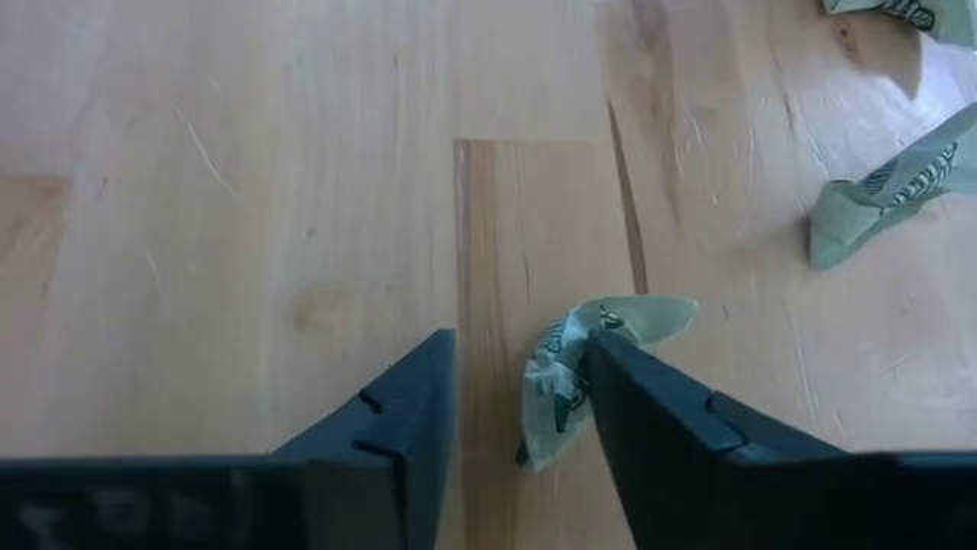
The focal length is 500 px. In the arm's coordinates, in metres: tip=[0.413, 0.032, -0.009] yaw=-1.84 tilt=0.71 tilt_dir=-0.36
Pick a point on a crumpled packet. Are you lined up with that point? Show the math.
Crumpled packet: at (554, 375)
Where the gripper would land if lowered straight down: (534, 356)
Gap right in the image ≈ 0.002 m
Gap up in the image ≈ -0.005 m
Image right, in the arm's axes = (cos(yaw), sin(yaw)) = (cos(-1.84), sin(-1.84)) = (-0.266, -0.964)
Image up, in the arm's axes = (-sin(yaw), cos(yaw)) = (0.964, -0.266)
Move = gap right * image right + gap up * image up = 0.002 * (-0.266, -0.964) + (-0.005) * (0.964, -0.266) = (-0.005, -0.001) m
New position = tip + move = (0.413, 0.032) + (-0.005, -0.001) = (0.408, 0.031) m
Distance to move = sqrt((-0.005)^2 + (-0.001)^2) = 0.005 m
Lined up (within 0.02 m)? 0.005 < 0.02, so yes
